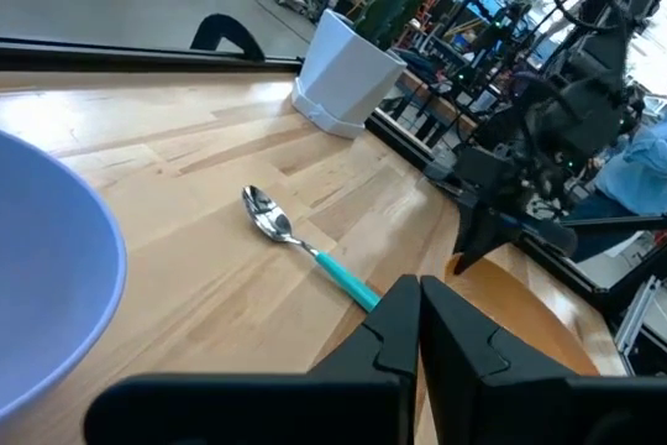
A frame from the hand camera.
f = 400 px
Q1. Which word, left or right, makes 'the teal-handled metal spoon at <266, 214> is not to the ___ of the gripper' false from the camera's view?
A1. Left.

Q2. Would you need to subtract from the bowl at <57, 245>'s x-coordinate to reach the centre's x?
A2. No.

